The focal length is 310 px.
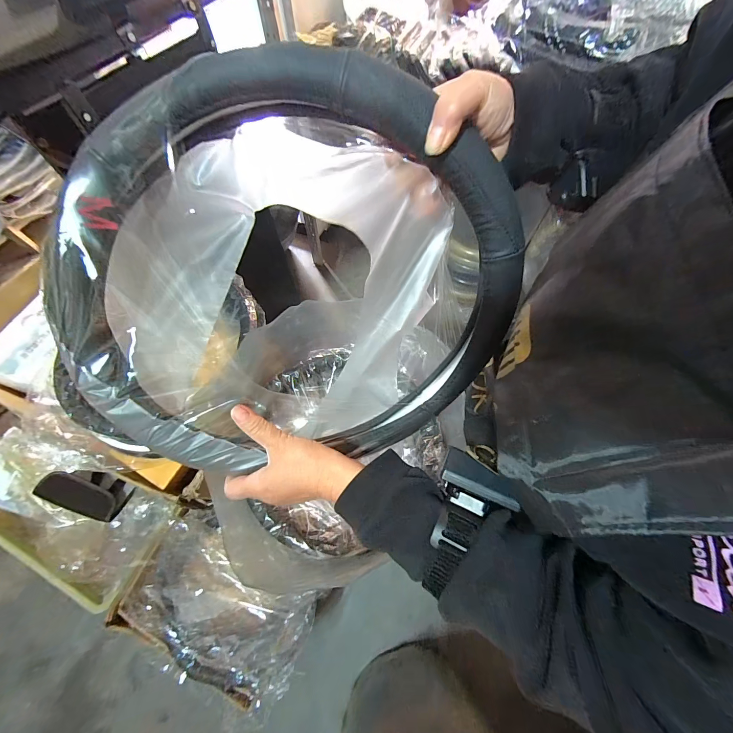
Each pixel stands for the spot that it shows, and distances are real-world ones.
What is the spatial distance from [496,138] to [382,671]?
114.7cm

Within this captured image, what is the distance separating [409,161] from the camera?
24.2 cm

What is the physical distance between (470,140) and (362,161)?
8.0 centimetres

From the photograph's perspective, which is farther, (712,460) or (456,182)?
(456,182)

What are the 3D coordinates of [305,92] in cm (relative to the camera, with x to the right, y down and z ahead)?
(-4.2, -18.8, 21.2)

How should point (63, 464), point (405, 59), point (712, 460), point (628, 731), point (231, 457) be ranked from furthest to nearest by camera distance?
point (405, 59)
point (63, 464)
point (231, 457)
point (628, 731)
point (712, 460)

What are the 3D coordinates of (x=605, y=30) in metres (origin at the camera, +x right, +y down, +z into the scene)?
(0.408, -0.572, 0.528)

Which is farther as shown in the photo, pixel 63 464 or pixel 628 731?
pixel 63 464

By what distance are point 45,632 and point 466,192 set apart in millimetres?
1606

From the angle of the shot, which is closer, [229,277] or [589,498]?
[589,498]

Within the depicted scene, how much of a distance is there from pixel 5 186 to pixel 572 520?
2308mm

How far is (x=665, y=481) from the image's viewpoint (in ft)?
0.44

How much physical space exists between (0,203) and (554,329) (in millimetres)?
2302

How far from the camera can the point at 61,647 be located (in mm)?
956

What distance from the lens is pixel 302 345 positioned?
0.62 meters

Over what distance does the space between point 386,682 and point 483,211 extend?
1.04 metres

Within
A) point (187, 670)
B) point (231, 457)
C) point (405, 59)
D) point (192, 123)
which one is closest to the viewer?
point (192, 123)

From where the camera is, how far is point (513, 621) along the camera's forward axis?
7.96 inches

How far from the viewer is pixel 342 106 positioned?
0.22 meters

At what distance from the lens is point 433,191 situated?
0.25m

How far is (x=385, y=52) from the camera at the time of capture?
0.77 meters

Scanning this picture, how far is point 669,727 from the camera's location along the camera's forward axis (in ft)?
0.46

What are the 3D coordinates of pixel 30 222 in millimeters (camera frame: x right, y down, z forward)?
(-1688, -725, 1555)
